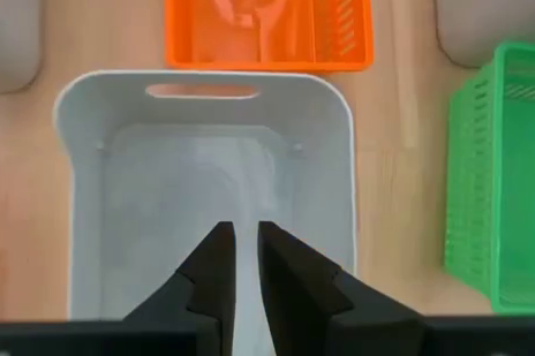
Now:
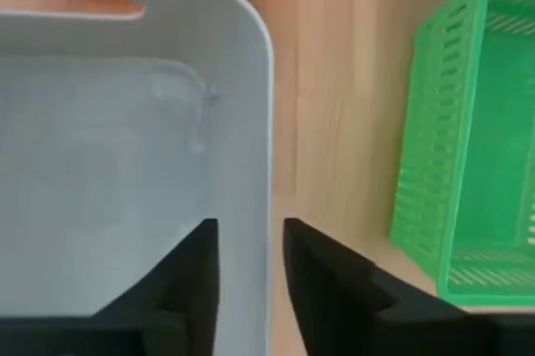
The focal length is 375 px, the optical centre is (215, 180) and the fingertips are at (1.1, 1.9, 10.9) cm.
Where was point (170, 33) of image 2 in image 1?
[268, 109]
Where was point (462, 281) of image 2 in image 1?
[512, 299]
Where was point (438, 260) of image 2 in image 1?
[489, 280]
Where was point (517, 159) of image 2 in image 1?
out of view
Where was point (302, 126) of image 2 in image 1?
[363, 174]
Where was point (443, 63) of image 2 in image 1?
[474, 123]
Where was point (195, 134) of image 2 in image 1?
[280, 182]
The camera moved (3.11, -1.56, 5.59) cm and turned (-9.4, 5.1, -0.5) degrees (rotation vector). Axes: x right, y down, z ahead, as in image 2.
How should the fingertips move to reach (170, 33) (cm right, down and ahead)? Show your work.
Same point in image 1: (268, 109)
Lens distortion: small
Corrected for the turn = (268, 109) rotated by (9.4, -5.1, 0.5) degrees = (237, 44)
Parallax in x = 237 − 170 = 67 px
Pixels from centre = 237 − 215 = 22 px
Depth = (focal length × move right − pixels from centre × move ahead) / parallax = (375 × 3.11 − 22 × 5.59) / 67 = (1166.25 − 122.98) / 67 = 1043.27 / 67 = 15.6 cm
Right of the camera = (x − centre x) × depth / focal length = (170 − 215) × 15.6 / 375 = -1.9 cm
Down from the camera = (y − centre y) × depth / focal length = (33 − 180) × 15.6 / 375 = -6.1 cm
Offset = (right, down, depth) − fingertips = (-1.9, -6.1, 15.6) − (1.1, 1.9, 10.9) = (-3.0, -8.0, 4.7) cm
If I closed now, would that point be between the fingertips? no
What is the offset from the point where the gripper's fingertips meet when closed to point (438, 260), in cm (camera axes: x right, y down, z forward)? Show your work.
Same point in image 1: (489, 280)
Lens distortion: small
Corrected for the turn = (489, 280) rotated by (9.4, -5.1, 0.5) degrees = (433, 215)
Parallax in y = 215 − 260 = -45 px
Pixels from centre = 215 − 180 = 35 px
Depth = (focal length × move down − pixels from centre × move ahead) / parallax = (375 × (-1.56) − 35 × 5.59) / (-45) = (-585 − 195.65) / (-45) = -780.65 / (-45) = 17.3 cm
Right of the camera ≈ 10.4 cm
Down from the camera ≈ 3.8 cm
Offset = (right, down, depth) − fingertips = (10.4, 3.8, 17.3) − (1.1, 1.9, 10.9) = (9.3, 1.9, 6.4) cm
If I closed now, would that point be between the fingertips? no
